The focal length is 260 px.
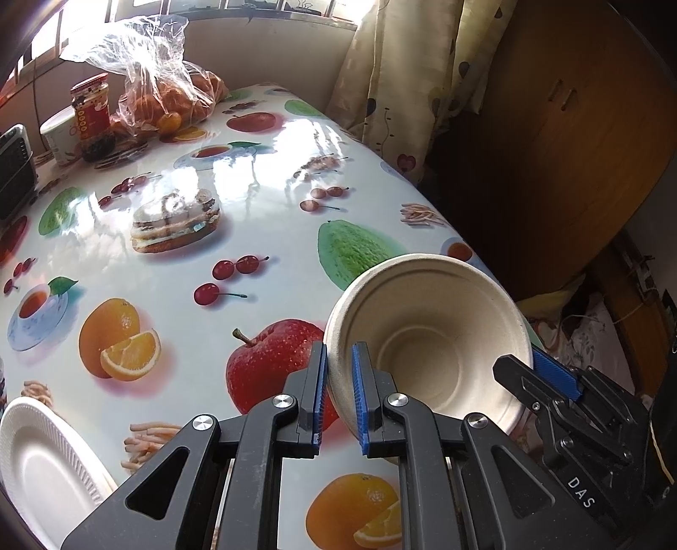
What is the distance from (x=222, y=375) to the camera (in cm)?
15.2

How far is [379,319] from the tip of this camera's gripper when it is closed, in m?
0.044

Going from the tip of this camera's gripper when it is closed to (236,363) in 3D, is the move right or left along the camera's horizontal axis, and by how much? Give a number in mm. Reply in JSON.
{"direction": "left", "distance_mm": 67}

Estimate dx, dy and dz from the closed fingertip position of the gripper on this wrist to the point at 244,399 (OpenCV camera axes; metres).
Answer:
(-0.059, 0.039, 0.018)

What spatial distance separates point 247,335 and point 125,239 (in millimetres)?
158

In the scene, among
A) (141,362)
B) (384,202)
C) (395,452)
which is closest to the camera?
(395,452)

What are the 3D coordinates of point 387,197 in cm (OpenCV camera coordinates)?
(6.2, -10.4, 29.8)

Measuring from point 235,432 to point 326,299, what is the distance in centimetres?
14.4

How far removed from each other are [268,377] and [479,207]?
93.4 cm

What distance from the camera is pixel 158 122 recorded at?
0.266 meters

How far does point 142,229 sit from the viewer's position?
0.637 ft

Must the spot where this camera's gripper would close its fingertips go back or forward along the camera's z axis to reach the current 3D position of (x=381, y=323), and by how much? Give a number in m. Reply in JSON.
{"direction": "forward", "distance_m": 0.034}

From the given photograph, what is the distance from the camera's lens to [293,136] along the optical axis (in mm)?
339

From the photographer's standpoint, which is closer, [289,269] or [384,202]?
[289,269]

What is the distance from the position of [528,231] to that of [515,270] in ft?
0.498

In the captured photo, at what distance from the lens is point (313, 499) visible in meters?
0.120

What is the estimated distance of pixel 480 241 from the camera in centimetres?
86.1

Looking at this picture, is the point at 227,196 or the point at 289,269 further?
the point at 227,196

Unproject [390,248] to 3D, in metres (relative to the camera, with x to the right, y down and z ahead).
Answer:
(0.053, -0.034, 0.252)

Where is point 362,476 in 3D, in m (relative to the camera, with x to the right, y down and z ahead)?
(0.017, 0.126, 0.135)

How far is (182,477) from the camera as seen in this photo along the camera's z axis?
0.043 meters

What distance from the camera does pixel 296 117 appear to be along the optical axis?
14.78 inches

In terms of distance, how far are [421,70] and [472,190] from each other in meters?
0.562

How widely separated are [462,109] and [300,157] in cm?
77.4

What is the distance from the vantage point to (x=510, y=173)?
0.677 m

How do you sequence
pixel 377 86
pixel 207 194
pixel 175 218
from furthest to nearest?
pixel 377 86
pixel 207 194
pixel 175 218

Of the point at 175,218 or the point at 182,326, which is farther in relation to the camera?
the point at 175,218
